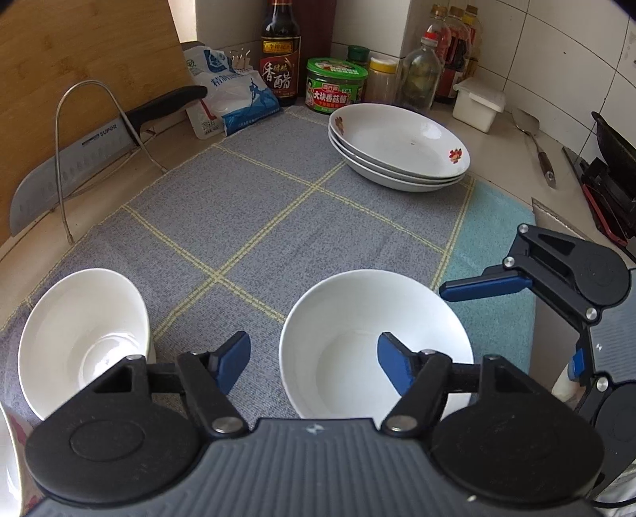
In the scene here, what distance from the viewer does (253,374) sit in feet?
0.618

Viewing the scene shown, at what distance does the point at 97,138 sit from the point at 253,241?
0.705 ft

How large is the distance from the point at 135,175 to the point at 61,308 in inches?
8.84

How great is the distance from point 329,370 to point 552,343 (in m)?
0.230

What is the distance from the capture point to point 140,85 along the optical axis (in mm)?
263

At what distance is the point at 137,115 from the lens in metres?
0.263

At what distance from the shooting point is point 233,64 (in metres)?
0.366

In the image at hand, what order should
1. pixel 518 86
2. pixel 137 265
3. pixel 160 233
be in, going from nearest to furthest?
pixel 137 265 < pixel 160 233 < pixel 518 86

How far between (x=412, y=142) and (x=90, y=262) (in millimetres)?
424

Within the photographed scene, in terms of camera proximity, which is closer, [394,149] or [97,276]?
[97,276]

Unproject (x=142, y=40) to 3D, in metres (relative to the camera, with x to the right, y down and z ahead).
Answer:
(-0.213, -0.280, 0.237)

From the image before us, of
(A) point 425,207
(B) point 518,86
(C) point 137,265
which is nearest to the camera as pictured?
(C) point 137,265

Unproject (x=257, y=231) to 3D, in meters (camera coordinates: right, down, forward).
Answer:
(-0.052, -0.034, 0.270)

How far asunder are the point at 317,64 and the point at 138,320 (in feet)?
1.491

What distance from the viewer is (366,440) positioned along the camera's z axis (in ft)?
0.177

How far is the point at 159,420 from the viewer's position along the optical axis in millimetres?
55

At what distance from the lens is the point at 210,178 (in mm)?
316

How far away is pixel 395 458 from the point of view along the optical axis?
0.048m

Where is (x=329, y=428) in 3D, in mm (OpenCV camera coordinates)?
(3, 34, 57)

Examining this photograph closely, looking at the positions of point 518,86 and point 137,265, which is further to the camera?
point 518,86

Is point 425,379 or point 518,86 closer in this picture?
point 425,379

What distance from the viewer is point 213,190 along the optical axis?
11.92 inches

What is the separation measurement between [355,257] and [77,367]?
0.249 m
